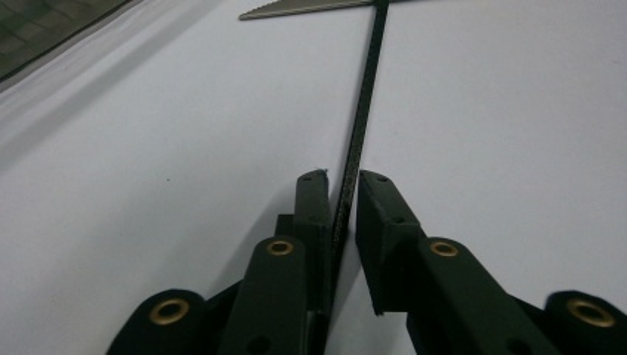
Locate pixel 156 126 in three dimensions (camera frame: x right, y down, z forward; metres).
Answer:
(-0.062, -0.020, 0.127)

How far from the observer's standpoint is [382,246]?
74mm

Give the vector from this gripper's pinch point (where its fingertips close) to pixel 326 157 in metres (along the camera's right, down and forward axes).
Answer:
(-0.005, -0.014, 0.015)

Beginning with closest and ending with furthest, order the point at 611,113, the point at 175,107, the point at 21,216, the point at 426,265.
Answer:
the point at 426,265, the point at 21,216, the point at 175,107, the point at 611,113

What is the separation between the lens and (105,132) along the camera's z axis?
123mm

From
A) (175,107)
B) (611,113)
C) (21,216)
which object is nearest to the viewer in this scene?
(21,216)

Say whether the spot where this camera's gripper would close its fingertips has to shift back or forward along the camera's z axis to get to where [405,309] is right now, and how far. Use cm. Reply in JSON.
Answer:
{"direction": "back", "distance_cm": 3.8}

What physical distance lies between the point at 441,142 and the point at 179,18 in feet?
0.452

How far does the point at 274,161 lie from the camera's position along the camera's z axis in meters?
0.125

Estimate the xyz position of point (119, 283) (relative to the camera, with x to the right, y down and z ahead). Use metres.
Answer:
(-0.060, 0.033, 0.099)

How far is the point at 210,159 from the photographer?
0.401 ft

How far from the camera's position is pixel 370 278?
83mm

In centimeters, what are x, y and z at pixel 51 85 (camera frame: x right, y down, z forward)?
(-10.8, -3.8, 13.1)

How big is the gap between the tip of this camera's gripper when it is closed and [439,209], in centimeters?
4.0

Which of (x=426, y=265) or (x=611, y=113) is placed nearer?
(x=426, y=265)

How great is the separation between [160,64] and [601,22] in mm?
248

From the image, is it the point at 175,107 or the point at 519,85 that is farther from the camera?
the point at 519,85

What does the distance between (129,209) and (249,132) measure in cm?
5.2

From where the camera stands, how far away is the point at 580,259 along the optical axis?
0.388 feet

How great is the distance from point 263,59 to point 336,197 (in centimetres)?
8.3

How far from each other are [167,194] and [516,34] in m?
0.197

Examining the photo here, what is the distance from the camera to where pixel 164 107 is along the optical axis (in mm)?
131

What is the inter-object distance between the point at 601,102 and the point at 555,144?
4.4 centimetres

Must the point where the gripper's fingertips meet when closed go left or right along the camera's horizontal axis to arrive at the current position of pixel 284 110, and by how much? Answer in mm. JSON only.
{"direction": "left", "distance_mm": 22}

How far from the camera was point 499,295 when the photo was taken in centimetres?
5.5

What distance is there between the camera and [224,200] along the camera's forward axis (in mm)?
115
